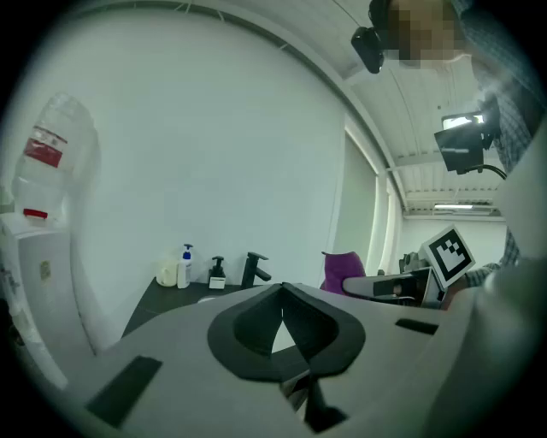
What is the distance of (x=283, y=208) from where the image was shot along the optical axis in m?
0.747

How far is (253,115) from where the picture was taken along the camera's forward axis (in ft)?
2.039

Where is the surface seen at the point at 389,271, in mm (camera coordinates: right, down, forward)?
(2795, 1290, 2427)

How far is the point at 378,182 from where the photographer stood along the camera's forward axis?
2.128 metres

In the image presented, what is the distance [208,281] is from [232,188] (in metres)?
0.449

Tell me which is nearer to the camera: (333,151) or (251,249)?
(251,249)

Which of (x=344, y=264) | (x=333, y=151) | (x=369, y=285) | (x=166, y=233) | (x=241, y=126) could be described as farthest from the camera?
(x=333, y=151)

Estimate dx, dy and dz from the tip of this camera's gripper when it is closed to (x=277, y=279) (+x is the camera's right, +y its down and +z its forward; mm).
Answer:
(4, 312, 631)

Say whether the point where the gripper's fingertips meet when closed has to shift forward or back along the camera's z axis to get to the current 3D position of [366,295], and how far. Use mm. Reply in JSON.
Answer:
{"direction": "forward", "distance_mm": 25}

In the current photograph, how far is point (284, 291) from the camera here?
93 mm

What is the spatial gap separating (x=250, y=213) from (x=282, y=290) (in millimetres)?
570

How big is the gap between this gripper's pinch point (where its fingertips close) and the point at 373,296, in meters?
0.129

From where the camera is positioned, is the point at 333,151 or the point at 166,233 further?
the point at 333,151

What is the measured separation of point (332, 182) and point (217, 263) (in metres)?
1.007

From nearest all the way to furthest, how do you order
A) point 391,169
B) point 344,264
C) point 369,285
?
point 369,285 → point 344,264 → point 391,169

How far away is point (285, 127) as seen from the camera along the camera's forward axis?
29.12 inches

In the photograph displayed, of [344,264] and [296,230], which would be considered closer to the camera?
[344,264]

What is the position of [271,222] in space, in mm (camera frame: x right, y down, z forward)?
(-22, 21, 708)

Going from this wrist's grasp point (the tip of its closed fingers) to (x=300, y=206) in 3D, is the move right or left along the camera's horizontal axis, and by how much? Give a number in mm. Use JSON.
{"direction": "right", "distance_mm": 154}

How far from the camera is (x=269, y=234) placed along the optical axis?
70.4 centimetres

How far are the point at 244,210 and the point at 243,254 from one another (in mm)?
224

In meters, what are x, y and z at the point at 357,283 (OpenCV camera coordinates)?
(0.114, 0.090, 0.151)

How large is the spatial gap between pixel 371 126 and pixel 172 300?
2.603 m

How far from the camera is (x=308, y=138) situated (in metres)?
0.851

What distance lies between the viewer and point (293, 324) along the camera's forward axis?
3.00 inches

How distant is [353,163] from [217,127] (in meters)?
1.706

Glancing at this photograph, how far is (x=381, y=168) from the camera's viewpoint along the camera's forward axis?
77.28 inches
